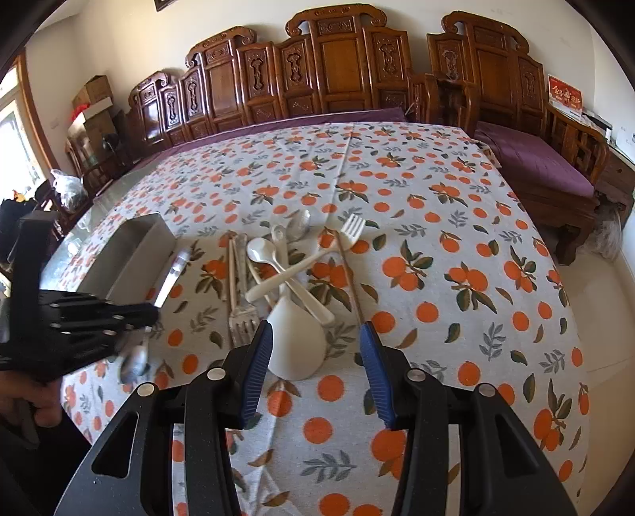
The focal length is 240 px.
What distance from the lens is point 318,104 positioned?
1065 mm

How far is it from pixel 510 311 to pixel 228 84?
1594mm

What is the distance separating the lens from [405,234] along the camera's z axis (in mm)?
264

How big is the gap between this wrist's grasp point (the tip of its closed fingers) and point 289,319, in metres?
0.06

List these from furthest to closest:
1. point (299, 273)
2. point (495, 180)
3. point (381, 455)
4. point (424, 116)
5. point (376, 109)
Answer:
point (376, 109)
point (424, 116)
point (495, 180)
point (299, 273)
point (381, 455)

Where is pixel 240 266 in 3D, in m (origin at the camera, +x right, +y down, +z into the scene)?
(-0.086, -0.002, 0.271)

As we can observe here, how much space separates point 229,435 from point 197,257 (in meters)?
0.23

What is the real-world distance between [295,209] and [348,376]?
23.1 cm

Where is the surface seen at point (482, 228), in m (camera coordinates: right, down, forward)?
(0.206, -0.049, 0.250)

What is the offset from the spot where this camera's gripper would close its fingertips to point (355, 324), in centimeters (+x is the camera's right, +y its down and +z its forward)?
(3.2, 1.2, 7.4)

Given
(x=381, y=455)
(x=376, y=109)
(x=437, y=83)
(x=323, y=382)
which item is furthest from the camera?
(x=376, y=109)

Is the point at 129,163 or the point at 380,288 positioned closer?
the point at 380,288

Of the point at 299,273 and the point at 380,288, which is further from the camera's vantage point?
the point at 299,273

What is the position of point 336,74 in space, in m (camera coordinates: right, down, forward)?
(0.103, -0.972, 0.940)

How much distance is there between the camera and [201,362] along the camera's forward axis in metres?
0.20

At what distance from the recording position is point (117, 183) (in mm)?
763

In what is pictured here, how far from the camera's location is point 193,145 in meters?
1.19

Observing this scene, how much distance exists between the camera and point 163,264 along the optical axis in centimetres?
30.1

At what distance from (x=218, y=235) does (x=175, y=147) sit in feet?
5.15

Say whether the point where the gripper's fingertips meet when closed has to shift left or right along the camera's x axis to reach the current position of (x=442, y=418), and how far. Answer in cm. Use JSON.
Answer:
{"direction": "right", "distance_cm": 3.4}

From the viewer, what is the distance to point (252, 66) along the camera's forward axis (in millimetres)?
984

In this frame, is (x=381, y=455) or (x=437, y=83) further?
(x=437, y=83)

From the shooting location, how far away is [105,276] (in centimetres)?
28.6

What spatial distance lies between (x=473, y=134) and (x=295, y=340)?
2.566 feet

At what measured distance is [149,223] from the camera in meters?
0.32

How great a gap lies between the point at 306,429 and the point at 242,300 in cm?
14.0

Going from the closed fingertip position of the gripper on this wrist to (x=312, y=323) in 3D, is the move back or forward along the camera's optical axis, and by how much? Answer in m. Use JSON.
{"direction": "forward", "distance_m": 0.062}
